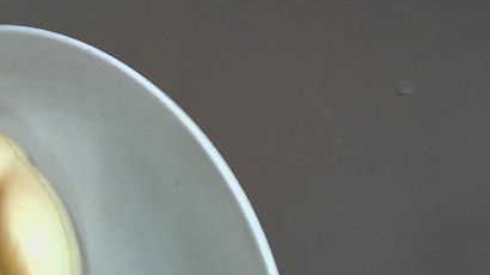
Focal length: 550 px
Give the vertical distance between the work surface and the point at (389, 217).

Its height is 0 cm.

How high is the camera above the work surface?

It's 25 cm up.

